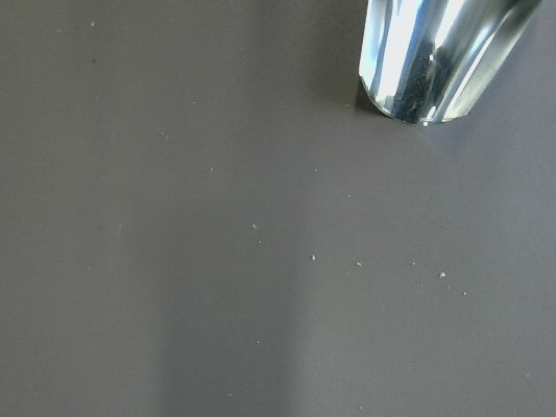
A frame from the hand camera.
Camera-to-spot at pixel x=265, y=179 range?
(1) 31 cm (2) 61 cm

(1) 31 cm

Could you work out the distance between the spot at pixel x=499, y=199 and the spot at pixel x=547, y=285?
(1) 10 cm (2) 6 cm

(2) 6 cm

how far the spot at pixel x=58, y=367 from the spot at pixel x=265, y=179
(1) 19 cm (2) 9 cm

(1) 19 cm

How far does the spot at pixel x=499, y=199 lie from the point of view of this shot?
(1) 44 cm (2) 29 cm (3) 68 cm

(2) 29 cm

